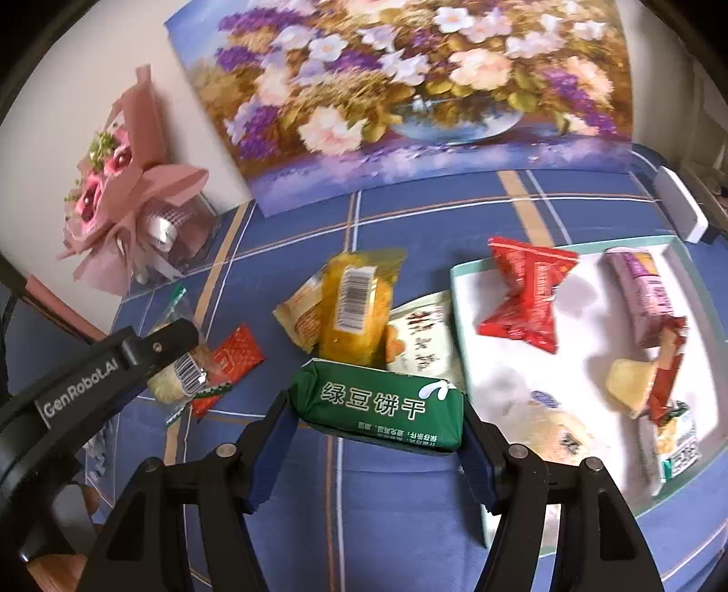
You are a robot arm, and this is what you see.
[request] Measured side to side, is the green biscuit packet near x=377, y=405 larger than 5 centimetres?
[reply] No
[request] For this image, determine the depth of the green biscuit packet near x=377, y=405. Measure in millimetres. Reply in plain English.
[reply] From the viewpoint of this photo, the green biscuit packet near x=377, y=405 is 95 millimetres away.
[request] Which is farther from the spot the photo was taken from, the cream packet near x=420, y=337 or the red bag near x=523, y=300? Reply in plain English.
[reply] For the cream packet near x=420, y=337 versus the red bag near x=523, y=300, the deeper object is the cream packet.
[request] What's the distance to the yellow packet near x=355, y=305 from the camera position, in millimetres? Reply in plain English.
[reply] The estimated depth of the yellow packet near x=355, y=305 from the camera is 204 millimetres.
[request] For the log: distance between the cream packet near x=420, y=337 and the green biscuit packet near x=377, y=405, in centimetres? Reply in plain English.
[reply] Measured point to point, the cream packet near x=420, y=337 and the green biscuit packet near x=377, y=405 are 12.8 centimetres apart.
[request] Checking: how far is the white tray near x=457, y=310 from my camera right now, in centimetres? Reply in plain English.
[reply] The distance from the camera to the white tray near x=457, y=310 is 20.6 centimetres.
